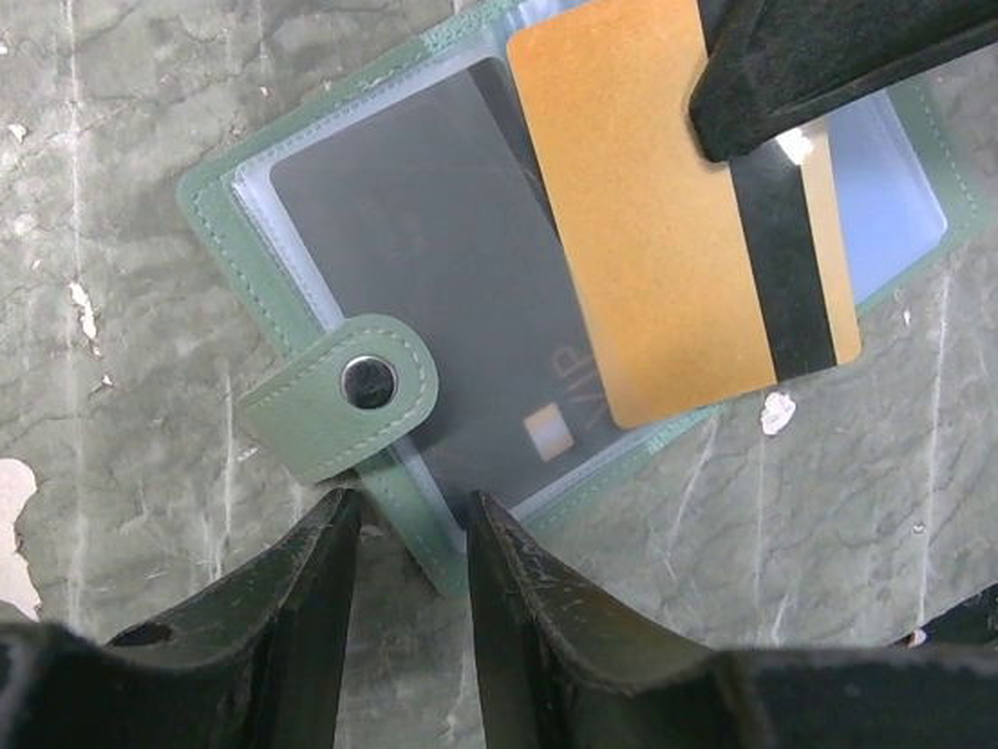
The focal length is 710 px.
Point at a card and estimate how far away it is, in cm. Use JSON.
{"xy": [711, 275], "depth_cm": 14.7}
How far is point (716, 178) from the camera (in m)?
0.141
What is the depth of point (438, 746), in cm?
16.4
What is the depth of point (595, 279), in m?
0.151
